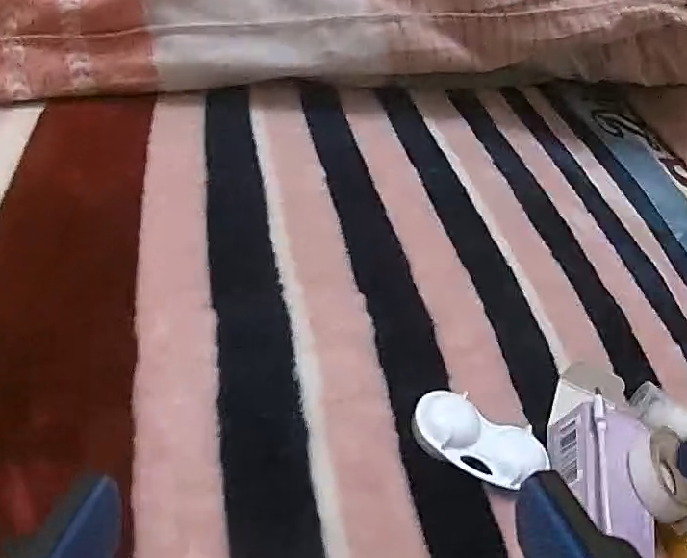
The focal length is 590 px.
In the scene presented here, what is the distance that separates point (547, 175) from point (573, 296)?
144mm

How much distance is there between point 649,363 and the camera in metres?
0.308

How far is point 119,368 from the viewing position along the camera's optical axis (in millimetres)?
214

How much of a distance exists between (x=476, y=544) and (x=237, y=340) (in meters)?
0.126

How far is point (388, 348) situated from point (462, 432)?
0.177 ft

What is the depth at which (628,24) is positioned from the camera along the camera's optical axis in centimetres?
44.4

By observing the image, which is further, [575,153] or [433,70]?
[575,153]

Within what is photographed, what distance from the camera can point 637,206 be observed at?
45.3cm

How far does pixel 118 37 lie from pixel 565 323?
0.325m

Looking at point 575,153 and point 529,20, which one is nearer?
point 529,20

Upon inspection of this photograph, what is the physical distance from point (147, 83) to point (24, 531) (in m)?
0.295

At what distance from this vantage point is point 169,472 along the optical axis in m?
0.189

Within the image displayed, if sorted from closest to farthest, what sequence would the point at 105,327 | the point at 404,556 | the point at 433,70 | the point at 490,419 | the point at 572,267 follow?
1. the point at 404,556
2. the point at 105,327
3. the point at 490,419
4. the point at 572,267
5. the point at 433,70

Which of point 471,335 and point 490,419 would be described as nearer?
point 490,419

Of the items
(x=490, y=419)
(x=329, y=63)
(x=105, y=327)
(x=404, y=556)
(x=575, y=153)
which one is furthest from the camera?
(x=575, y=153)

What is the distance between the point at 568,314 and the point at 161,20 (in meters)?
0.311

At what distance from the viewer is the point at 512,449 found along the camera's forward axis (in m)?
0.226

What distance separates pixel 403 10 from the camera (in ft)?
1.347

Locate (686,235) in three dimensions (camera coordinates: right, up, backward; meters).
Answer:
(0.294, 0.042, -0.445)

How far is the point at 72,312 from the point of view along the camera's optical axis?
0.226 m

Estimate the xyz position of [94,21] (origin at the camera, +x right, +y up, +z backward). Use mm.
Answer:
(-157, 168, -330)

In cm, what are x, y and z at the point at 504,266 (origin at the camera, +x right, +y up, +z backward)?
(9.3, 0.8, -33.4)

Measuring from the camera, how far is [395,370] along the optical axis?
0.254 metres
